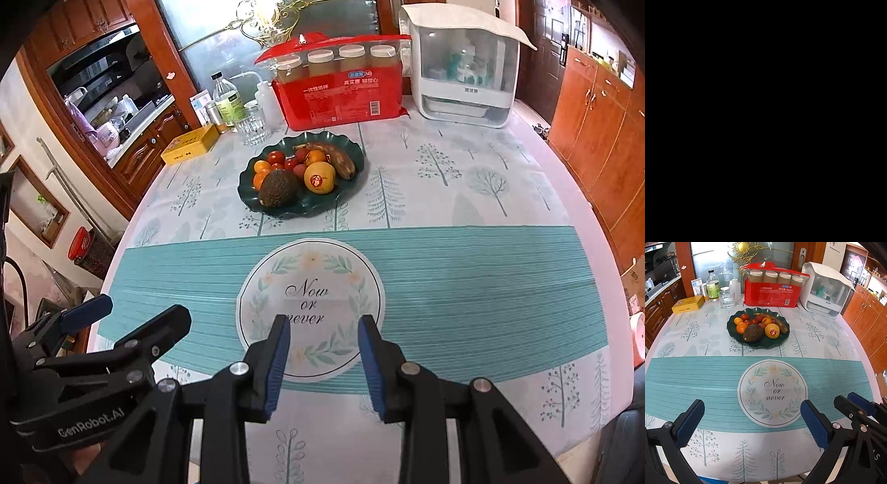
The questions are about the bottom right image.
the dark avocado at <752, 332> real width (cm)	7
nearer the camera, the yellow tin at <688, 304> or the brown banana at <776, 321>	brown banana
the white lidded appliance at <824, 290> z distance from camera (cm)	41
